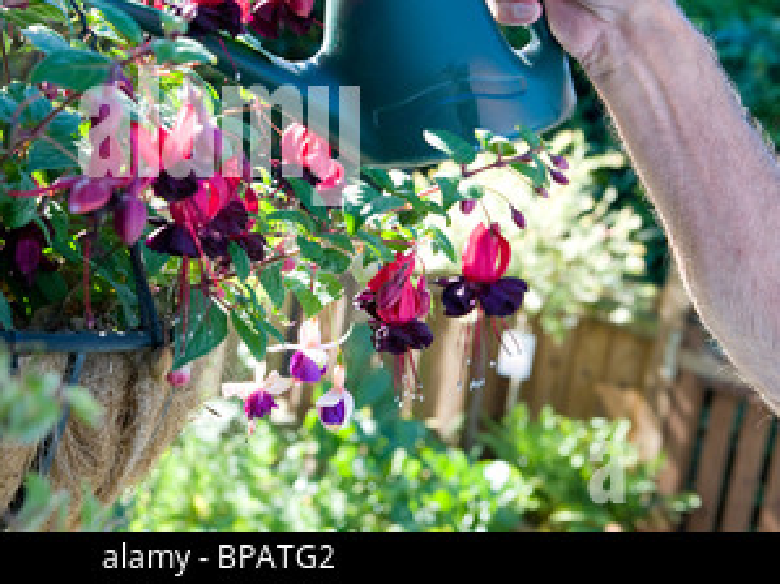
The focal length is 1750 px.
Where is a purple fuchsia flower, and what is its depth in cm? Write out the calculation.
Location: (400, 316)
Edges: (395, 259), (405, 389)
Size in the image = sqrt((405 - 395)^2 + (389 - 259)^2) = 130 px
Real size ≈ 8.2 cm
Depth = focal length * real size / size in the image = 1750 * 8.2 / 130 = 110.4 cm
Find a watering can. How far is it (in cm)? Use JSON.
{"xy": [400, 45], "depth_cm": 112.5}
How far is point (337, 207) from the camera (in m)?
1.09
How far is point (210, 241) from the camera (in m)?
0.98
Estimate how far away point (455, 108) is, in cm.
112.6
